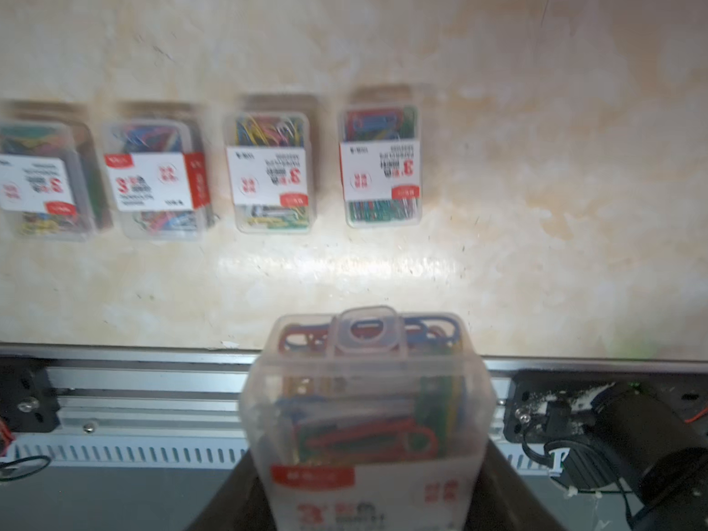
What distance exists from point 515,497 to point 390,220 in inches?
6.38

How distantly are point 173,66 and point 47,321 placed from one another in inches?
8.87

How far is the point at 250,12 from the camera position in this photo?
19.2 centimetres

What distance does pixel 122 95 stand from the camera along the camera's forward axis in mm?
210

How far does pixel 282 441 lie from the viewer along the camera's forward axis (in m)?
0.062

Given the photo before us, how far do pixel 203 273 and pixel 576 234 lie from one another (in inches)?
11.50

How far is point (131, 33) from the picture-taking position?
0.198 metres

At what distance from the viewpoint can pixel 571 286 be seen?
0.794 ft

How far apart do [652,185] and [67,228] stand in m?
0.411

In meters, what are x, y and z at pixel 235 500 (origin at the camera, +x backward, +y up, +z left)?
(-0.064, -0.045, 0.024)

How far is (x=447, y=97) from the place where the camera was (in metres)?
0.202

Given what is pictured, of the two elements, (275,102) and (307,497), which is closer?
(307,497)

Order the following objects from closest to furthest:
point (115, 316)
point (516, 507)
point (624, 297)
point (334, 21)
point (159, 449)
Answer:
point (516, 507), point (334, 21), point (624, 297), point (115, 316), point (159, 449)

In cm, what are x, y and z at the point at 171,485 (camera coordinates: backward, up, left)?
(-32.4, -21.1, 18.7)

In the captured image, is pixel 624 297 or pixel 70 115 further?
pixel 624 297

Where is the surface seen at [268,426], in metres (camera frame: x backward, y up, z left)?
(-0.063, -0.030, 0.017)

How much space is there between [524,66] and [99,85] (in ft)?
0.916

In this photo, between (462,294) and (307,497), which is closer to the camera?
(307,497)

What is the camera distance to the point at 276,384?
0.065 metres

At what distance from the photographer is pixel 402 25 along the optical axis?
0.623 ft

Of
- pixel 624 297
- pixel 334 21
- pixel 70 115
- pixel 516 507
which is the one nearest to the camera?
pixel 516 507

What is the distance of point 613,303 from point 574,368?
6.6 centimetres

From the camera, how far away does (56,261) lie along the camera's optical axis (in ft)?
0.824
